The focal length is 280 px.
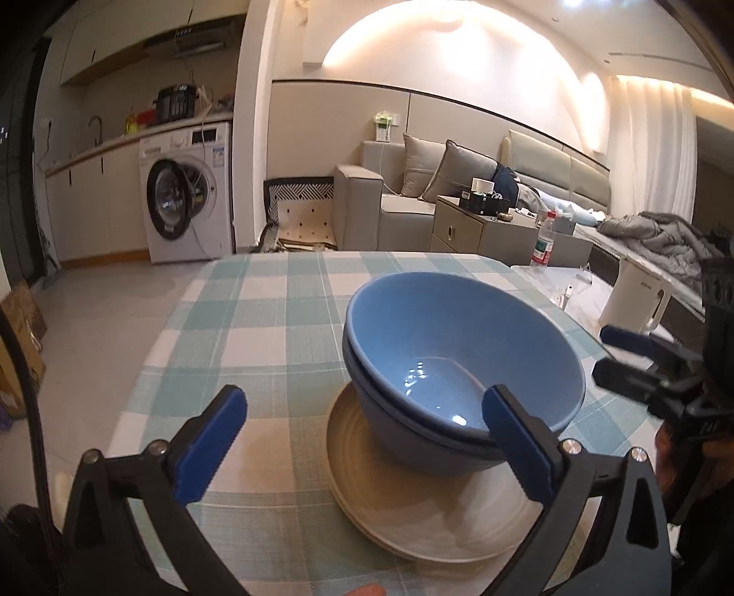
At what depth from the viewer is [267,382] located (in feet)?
0.892

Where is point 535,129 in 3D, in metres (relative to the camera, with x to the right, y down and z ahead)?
(1.630, -1.680, 1.933)

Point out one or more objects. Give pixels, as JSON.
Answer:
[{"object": "white kettle", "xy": [638, 298]}, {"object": "water bottle", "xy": [544, 245]}]

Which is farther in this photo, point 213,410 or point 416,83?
point 416,83

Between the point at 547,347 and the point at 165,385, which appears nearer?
the point at 547,347

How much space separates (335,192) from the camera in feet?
6.035

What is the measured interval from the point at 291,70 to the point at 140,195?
1.370 m

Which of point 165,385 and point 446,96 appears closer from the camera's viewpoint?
point 165,385

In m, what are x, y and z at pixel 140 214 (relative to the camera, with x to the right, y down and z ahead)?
(-1.489, -0.594, 1.351)

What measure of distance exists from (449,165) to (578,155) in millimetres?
2101

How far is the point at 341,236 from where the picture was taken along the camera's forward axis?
1535 millimetres

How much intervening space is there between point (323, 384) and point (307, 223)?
2.017 m

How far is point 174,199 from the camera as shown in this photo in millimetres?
1255

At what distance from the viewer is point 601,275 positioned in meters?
1.263

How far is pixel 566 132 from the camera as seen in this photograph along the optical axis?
1.969 meters

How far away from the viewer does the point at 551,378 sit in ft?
0.547

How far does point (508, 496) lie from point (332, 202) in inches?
84.64

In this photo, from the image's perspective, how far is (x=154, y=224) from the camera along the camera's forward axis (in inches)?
50.39
